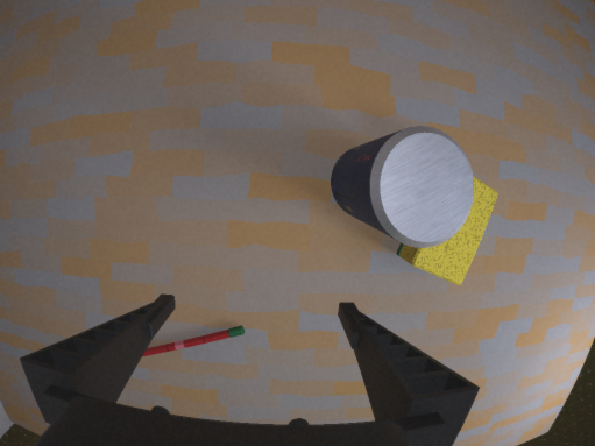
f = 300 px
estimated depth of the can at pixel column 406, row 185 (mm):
147
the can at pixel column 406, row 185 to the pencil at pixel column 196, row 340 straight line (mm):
242
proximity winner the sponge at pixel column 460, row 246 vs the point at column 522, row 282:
sponge at pixel column 460, row 246
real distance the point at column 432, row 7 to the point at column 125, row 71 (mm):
325
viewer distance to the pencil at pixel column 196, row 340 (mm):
272
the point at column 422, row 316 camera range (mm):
293
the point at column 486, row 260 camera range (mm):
290
